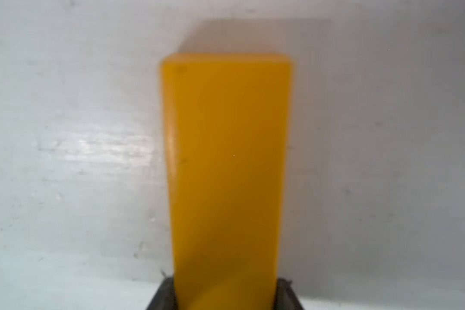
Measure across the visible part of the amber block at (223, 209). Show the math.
Physical size ~ 2.9 cm
Endpoints: (169, 209), (281, 210)
Size in the image = sqrt((281 - 169)**2 + (210 - 209)**2) = 112 px
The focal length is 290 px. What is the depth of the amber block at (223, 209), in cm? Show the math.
Distance from the camera = focal length * physical size / size in the image = 290 * 2.9 / 112 = 7.5 cm
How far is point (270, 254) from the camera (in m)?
0.078
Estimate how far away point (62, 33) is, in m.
0.075
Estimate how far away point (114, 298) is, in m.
0.107
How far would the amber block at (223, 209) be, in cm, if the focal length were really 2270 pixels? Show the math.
Distance from the camera = focal length * physical size / size in the image = 2270 * 2.9 / 112 = 58.8 cm
